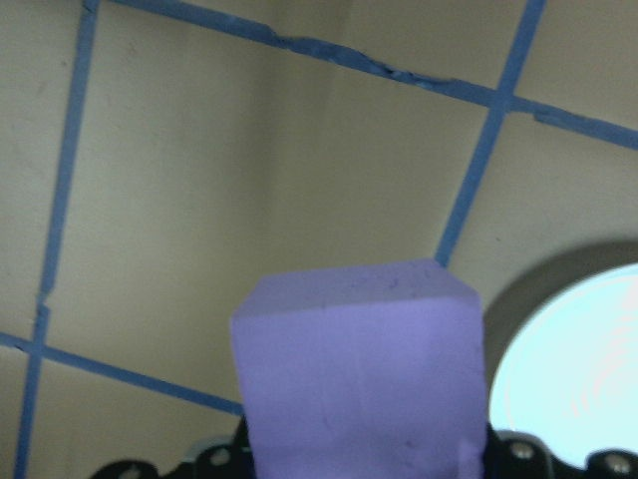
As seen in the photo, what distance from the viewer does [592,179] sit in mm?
264

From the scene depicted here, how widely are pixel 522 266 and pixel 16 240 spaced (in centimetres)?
32.5

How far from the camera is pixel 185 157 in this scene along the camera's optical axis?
0.28 metres

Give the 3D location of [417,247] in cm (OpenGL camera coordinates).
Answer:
(5.7, -0.6, -28.2)

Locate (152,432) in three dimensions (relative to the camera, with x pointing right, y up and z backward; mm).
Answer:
(-123, -139, -331)

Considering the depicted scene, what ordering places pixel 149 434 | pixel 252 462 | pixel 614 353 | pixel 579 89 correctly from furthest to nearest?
1. pixel 149 434
2. pixel 614 353
3. pixel 579 89
4. pixel 252 462

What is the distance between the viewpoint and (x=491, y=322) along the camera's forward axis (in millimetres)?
288

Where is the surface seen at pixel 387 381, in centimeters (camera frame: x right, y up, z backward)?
(1.6, -3.5, -11.2)

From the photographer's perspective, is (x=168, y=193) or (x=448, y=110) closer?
(x=448, y=110)

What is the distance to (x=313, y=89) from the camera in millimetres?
265

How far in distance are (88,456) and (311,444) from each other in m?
0.30

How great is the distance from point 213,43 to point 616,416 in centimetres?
33.5

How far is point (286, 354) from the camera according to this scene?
0.11 metres

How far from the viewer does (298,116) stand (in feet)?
0.88

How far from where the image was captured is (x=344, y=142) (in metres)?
0.27

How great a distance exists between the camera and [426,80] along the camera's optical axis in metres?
0.26

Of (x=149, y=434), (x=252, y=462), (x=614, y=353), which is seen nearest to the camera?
(x=252, y=462)

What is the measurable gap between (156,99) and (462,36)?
17.9cm

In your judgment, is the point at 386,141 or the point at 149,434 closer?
the point at 386,141

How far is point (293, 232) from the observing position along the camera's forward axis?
28.6 cm

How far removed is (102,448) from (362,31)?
1.102 ft

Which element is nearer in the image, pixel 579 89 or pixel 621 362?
pixel 579 89

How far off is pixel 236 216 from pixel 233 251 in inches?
0.92
